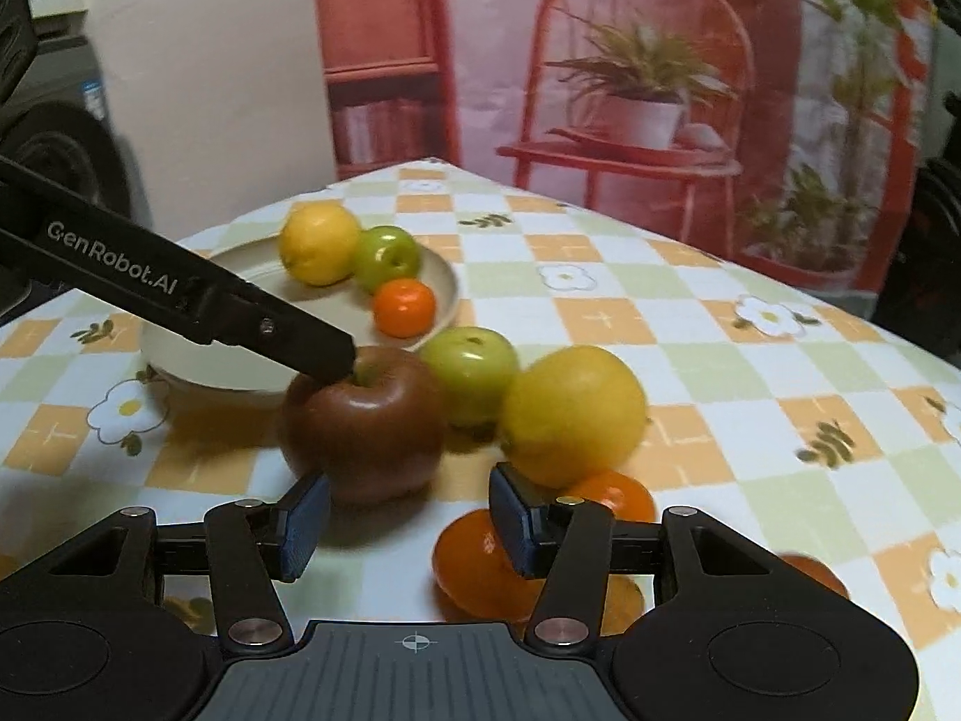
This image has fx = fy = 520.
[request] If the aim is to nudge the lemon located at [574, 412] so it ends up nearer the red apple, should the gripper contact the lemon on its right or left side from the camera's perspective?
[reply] Right.
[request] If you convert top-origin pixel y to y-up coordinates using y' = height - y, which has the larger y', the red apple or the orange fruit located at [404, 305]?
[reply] The orange fruit.
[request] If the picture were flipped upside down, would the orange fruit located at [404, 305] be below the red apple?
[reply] Yes.
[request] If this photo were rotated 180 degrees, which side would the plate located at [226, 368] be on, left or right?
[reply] Right.
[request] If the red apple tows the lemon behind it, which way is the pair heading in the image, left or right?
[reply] Left.
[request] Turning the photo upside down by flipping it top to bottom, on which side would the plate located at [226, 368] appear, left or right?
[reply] Left.
